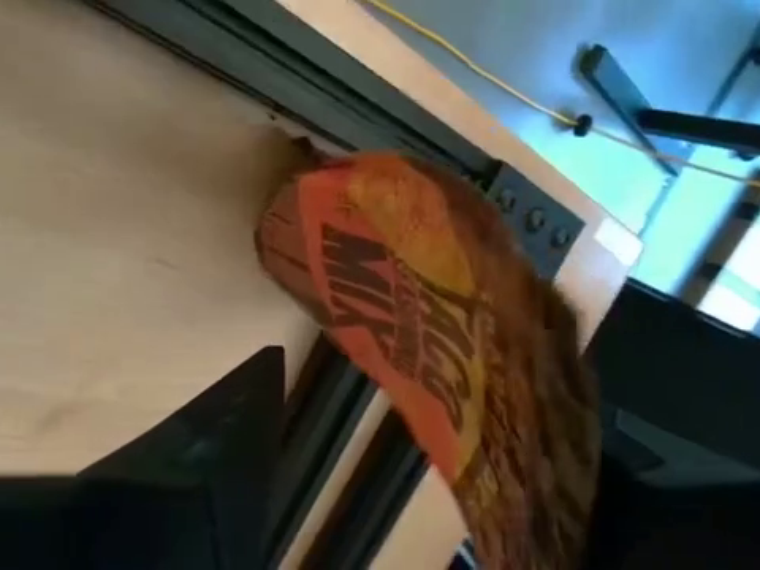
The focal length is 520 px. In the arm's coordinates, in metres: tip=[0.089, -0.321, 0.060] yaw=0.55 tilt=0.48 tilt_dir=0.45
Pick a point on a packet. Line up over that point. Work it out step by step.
Packet: pixel (450, 349)
Spot straight below the gripper: (272, 280)
Offset right in the image ≈ 0.009 m
Offset up in the image ≈ 0.010 m (measured parallel to the ground, though from here the point appears below the landing spot)
Image right, in the arm's axes = (cos(yaw), sin(yaw)) = (cos(0.55), sin(0.55)) = (0.853, 0.523)
Image up, in the arm's axes = (-sin(yaw), cos(yaw)) = (-0.523, 0.853)
Move = offset right × image right + offset up × image up = 0.009 × (0.853, 0.523) + 0.010 × (-0.523, 0.853) = (0.002, 0.013) m
Target = tip + move = (0.089, -0.321) + (0.002, 0.013) = (0.091, -0.308) m
Length of the move = √(0.002² + 0.013²) = 0.013 m
Lined up already (within 0.02 m)? 0.013 < 0.02, so yes
